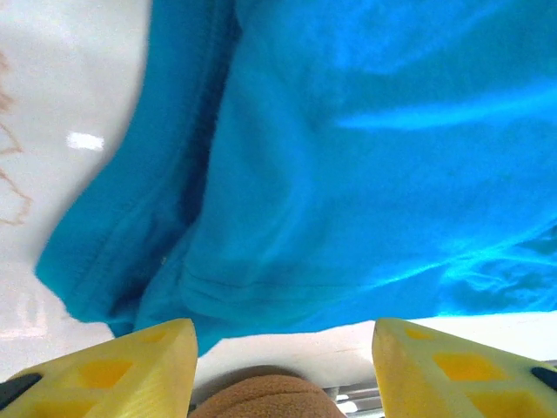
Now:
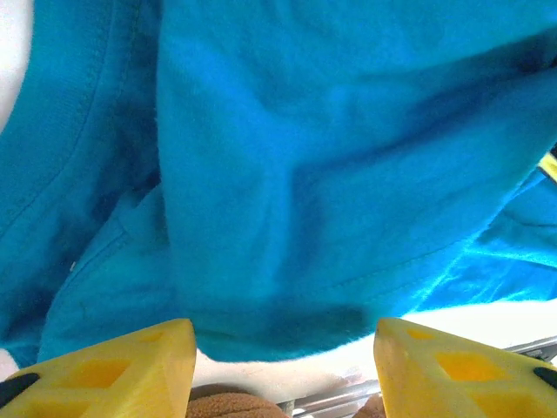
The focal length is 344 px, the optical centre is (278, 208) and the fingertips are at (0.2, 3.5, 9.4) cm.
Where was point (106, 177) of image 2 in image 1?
[191, 187]
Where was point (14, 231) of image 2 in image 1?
[119, 229]
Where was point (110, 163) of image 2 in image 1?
[196, 176]
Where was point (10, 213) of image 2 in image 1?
[117, 215]
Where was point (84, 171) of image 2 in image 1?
[176, 183]
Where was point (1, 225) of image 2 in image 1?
[110, 224]
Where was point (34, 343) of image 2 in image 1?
[130, 321]
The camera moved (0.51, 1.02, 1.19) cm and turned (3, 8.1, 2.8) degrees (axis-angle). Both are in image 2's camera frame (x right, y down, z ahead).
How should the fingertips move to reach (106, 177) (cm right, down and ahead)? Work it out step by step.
Same point in image 1: (191, 187)
Lens distortion: small
Corrected for the turn = (191, 187) rotated by (-3, -8.1, -2.8) degrees = (137, 210)
Disparity in y = 210 − 177 = 33 px
Pixels from centre = 210 − 208 = 2 px
Depth = (focal length × move down − pixels from centre × move ahead) ÷ disparity = (344 × 1.02 − 2 × 1.19) ÷ 33 = (350.88 − 2.38) ÷ 33 = 348.5 ÷ 33 = 10.6 cm
Right of the camera = (x − centre x) × depth ÷ focal length = (106 − 278) × 10.6 ÷ 344 = -5.3 cm
Down from the camera = (y − centre y) × depth ÷ focal length = (177 − 208) × 10.6 ÷ 344 = -1.0 cm
From the fingertips = (right, down, depth) − fingertips = (-5.3, -1.0, 10.6) − (0.2, 3.5, 9.4) = (-5.5, -4.5, 1.2) cm
Between the fingers? no
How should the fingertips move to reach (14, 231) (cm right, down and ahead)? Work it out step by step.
Same point in image 1: (119, 229)
Lens distortion: small
Corrected for the turn = (119, 229) rotated by (-3, -8.1, -2.8) degrees = (56, 259)
Disparity in x = 56 − 14 = 42 px
Pixels from centre = 56 − 278 = -222 px
Depth = (focal length × move right − pixels from centre × move ahead) ÷ disparity = (344 × 0.51 − (-222) × 1.19) ÷ 42 = (175.44 − (-264.18)) ÷ 42 = 439.62 ÷ 42 = 10.5 cm
Right of the camera = (x − centre x) × depth ÷ focal length = (14 − 278) × 10.5 ÷ 344 = -8.1 cm
Down from the camera = (y − centre y) × depth ÷ focal length = (231 − 208) × 10.5 ÷ 344 = 0.7 cm
From the fingertips = (right, down, depth) − fingertips = (-8.1, 0.7, 10.5) − (0.2, 3.5, 9.4) = (-8.3, -2.8, 1.1) cm
Between the fingers? no
